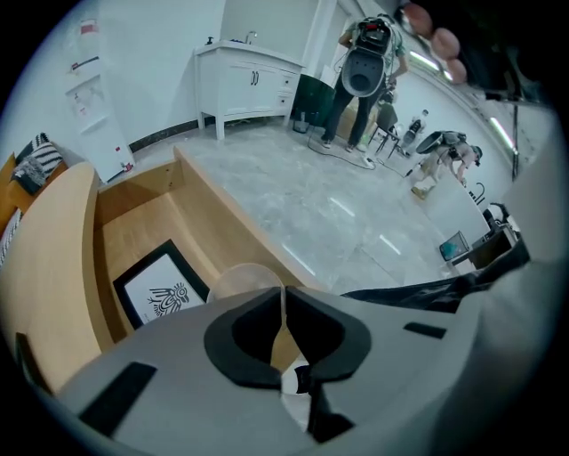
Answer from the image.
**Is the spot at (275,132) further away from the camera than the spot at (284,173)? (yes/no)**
yes

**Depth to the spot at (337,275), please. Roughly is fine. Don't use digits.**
five hundred fifty-eight millimetres

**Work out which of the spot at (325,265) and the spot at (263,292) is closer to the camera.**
the spot at (263,292)

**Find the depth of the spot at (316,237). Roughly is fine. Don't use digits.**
six hundred forty-six millimetres

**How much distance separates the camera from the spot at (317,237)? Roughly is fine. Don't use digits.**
six hundred forty-eight millimetres

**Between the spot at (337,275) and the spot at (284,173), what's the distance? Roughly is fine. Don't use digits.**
seven hundred four millimetres

